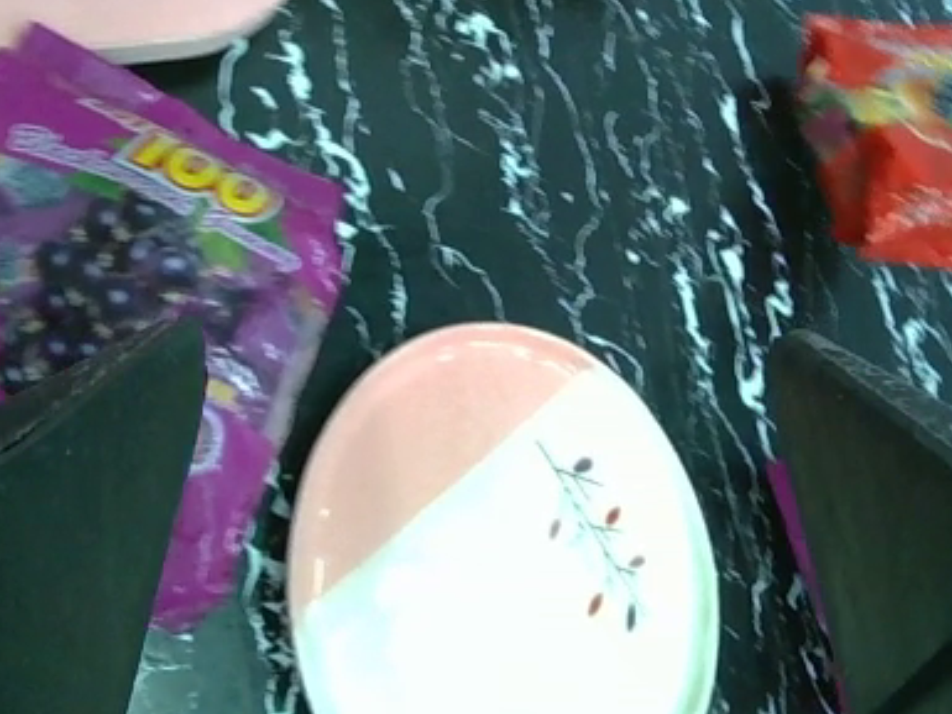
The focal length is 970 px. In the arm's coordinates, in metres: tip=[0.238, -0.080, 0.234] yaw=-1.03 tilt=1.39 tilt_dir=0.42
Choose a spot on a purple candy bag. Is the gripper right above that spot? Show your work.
Purple candy bag: at (58, 208)
Spot straight below the gripper: (103, 541)
Gap right in the image ≈ -0.046 m
Gap up in the image ≈ 0.083 m
Image right, in the arm's axes = (cos(yaw), sin(yaw)) = (cos(-1.03), sin(-1.03)) = (0.515, -0.857)
Image up, in the arm's axes = (-sin(yaw), cos(yaw)) = (0.857, 0.515)
Move = gap right × image right + gap up × image up = -0.046 × (0.515, -0.857) + 0.083 × (0.857, 0.515) = (0.047, 0.082) m
Goal = tip + move = (0.238, -0.080) + (0.047, 0.082) = (0.285, 0.002) m
Length of the move = √(0.047² + 0.082²) = 0.095 m
Lined up (within 0.02 m)? 0.095 ≥ 0.02, so no
